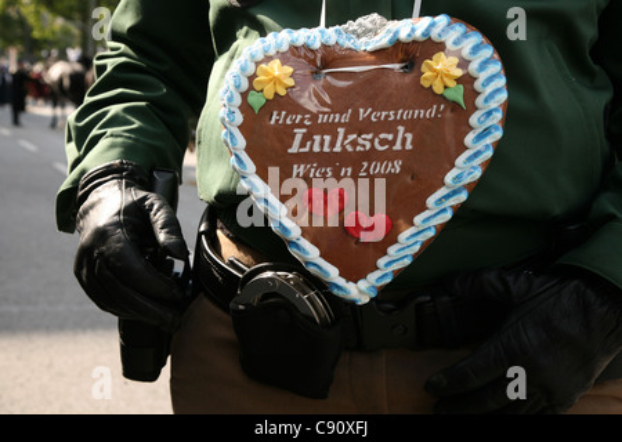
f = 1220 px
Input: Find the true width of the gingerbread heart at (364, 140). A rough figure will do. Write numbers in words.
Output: nine inches
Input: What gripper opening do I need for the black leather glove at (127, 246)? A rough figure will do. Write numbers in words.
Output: four inches
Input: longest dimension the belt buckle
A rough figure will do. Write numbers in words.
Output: three inches
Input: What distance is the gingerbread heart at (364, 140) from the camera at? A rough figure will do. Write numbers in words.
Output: forty inches
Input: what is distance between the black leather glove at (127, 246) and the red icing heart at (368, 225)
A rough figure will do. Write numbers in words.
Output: nine inches
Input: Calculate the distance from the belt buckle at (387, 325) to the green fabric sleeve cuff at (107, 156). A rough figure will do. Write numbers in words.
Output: thirteen inches
